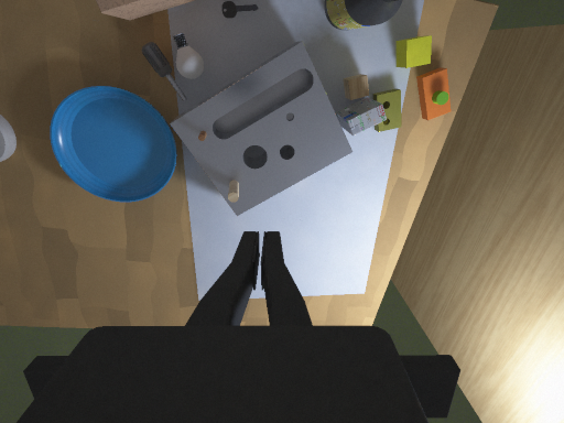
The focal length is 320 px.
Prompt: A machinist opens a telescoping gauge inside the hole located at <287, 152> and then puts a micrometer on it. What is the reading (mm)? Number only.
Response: 24

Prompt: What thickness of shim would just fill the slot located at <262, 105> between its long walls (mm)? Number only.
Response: 31

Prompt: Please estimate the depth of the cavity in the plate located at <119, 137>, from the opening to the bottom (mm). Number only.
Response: 22

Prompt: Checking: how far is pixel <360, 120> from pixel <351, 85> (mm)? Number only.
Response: 60

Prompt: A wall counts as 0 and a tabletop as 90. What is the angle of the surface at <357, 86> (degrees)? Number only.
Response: 90

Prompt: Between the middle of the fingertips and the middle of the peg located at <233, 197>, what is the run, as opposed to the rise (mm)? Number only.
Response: 104

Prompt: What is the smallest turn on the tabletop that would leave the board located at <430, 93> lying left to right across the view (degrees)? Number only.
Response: 70

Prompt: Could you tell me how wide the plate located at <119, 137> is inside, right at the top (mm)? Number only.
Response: 178

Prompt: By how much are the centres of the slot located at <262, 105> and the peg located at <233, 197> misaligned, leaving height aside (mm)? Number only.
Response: 130

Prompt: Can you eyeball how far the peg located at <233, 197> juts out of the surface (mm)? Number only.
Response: 48

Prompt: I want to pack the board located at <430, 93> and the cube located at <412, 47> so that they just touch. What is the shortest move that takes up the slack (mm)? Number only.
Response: 20

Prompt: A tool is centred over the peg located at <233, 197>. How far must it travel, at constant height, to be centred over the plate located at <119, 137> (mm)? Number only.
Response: 188

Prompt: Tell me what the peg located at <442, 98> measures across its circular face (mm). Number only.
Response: 20

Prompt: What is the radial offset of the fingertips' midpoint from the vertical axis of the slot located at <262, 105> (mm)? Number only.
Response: 27

